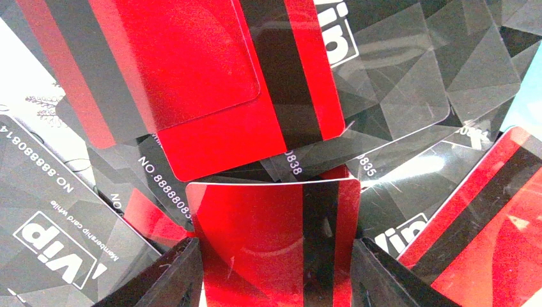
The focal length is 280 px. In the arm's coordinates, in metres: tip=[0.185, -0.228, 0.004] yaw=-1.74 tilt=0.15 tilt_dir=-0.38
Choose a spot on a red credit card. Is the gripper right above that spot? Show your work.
Red credit card: at (277, 240)
Spot straight below the gripper: (277, 252)
Offset right in the picture ≈ 0.000 m
Offset up in the picture ≈ 0.007 m
Picture right, in the arm's axes = (cos(yaw), sin(yaw)) = (cos(-1.74), sin(-1.74)) = (-0.168, -0.986)
Picture up, in the arm's axes = (-sin(yaw), cos(yaw)) = (0.986, -0.168)
Move = offset right · picture right + offset up · picture up = 0.000 · (-0.168, -0.986) + 0.007 · (0.986, -0.168) = (0.007, -0.001) m
Goal = tip + move = (0.185, -0.228) + (0.007, -0.001) = (0.192, -0.229) m
Length of the move = √(0.007² + (-0.001)²) = 0.007 m
Lined up (within 0.02 m)? 0.007 < 0.02, so yes
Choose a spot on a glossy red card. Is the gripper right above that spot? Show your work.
Glossy red card: at (149, 59)
Spot straight below the gripper: (277, 252)
Offset right in the picture ≈ -0.034 m
Offset up in the picture ≈ 0.064 m
Picture right, in the arm's axes = (cos(yaw), sin(yaw)) = (cos(-1.74), sin(-1.74)) = (-0.168, -0.986)
Picture up, in the arm's axes = (-sin(yaw), cos(yaw)) = (0.986, -0.168)
Move = offset right · picture right + offset up · picture up = -0.034 · (-0.168, -0.986) + 0.064 · (0.986, -0.168) = (0.069, 0.023) m
Goal = tip + move = (0.185, -0.228) + (0.069, 0.023) = (0.254, -0.205) m
Length of the move = √(0.069² + 0.023²) = 0.073 m
Lined up (within 0.02 m)? 0.073 ≥ 0.02, so no
